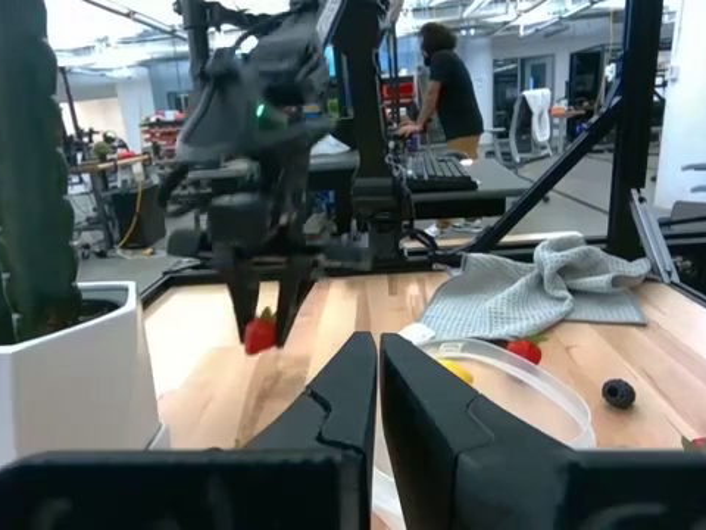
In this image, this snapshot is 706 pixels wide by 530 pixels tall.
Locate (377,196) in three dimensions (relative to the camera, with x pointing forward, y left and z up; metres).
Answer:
(0.739, -0.037, 0.105)

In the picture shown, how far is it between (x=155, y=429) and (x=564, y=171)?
66.8 cm

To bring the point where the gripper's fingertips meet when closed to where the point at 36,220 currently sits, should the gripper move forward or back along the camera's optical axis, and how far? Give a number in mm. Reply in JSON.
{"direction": "forward", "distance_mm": 180}

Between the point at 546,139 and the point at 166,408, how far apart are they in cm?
452.4

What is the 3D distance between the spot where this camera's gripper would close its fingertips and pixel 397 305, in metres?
0.539

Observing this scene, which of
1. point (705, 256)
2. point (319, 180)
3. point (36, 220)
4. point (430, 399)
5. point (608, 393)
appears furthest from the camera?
point (319, 180)

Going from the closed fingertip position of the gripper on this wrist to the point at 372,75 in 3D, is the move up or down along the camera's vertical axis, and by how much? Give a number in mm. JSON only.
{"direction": "up", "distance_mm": 279}

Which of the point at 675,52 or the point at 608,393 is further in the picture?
the point at 675,52

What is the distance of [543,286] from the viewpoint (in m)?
0.618

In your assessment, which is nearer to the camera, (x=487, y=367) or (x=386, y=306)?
(x=487, y=367)

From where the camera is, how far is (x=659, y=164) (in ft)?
10.859

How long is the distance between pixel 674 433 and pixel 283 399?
32.1cm

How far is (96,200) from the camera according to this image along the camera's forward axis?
14.181 feet

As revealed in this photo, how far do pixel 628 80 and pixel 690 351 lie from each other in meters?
0.398

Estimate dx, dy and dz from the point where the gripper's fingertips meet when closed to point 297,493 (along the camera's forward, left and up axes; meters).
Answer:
(-0.075, 0.010, 0.003)

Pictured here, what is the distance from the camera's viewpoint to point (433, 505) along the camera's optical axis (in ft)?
0.217

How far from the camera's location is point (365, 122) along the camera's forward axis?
2.247ft

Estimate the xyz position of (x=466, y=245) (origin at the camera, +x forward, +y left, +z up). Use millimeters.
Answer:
(806, -190, 33)

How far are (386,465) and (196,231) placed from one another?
24.5 centimetres

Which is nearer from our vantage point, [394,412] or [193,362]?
[394,412]

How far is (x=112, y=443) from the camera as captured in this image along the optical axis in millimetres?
321

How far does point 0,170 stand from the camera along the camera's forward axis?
27.1 centimetres

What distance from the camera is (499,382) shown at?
0.440m

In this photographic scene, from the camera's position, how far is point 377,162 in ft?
2.333

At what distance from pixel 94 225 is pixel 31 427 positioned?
4.644 meters

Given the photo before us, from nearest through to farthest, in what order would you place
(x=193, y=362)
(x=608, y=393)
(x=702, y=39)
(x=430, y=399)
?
(x=430, y=399)
(x=608, y=393)
(x=193, y=362)
(x=702, y=39)

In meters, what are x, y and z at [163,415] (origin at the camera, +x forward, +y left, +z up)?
(0.440, 0.179, -0.142)
